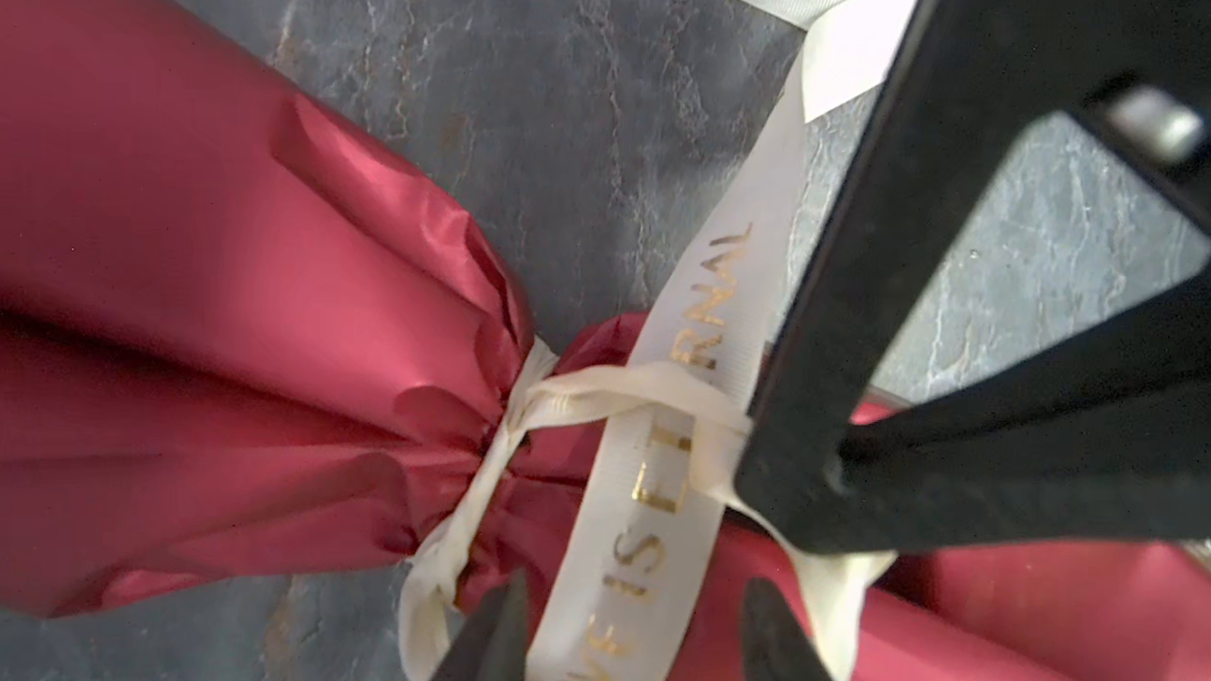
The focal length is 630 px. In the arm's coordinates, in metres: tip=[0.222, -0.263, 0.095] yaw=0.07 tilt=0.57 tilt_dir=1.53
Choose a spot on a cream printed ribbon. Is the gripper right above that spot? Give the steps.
Cream printed ribbon: at (643, 568)
Where the gripper would land: (608, 577)
Error right in the image ≈ 0.006 m
Error up in the image ≈ 0.002 m
Image right, in the arm's axes = (cos(yaw), sin(yaw)) = (cos(0.07), sin(0.07)) = (0.998, 0.070)
Image up, in the arm's axes = (-sin(yaw), cos(yaw)) = (-0.070, 0.998)
Move = error right × image right + error up × image up = 0.006 × (0.998, 0.070) + 0.002 × (-0.070, 0.998) = (0.006, 0.002) m
Target = tip + move = (0.222, -0.263) + (0.006, 0.002) = (0.228, -0.261) m
Distance to move = √(0.006² + 0.002²) = 0.006 m
Lined up (within 0.02 m)? 0.006 < 0.02, so yes
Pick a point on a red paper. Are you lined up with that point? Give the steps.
Red paper: at (120, 342)
Where the gripper would land: (608, 577)
Error right in the image ≈ -0.082 m
Error up in the image ≈ 0.040 m
Image right, in the arm's axes = (cos(yaw), sin(yaw)) = (cos(0.07), sin(0.07)) = (0.998, 0.070)
Image up, in the arm's axes = (-sin(yaw), cos(yaw)) = (-0.070, 0.998)
Move = error right × image right + error up × image up = -0.082 × (0.998, 0.070) + 0.040 × (-0.070, 0.998) = (-0.085, 0.034) m
Target = tip + move = (0.222, -0.263) + (-0.085, 0.034) = (0.137, -0.229) m
Distance to move = √((-0.085)² + 0.034²) = 0.092 m
Lined up (within 0.02 m)? 0.092 ≥ 0.02, so no
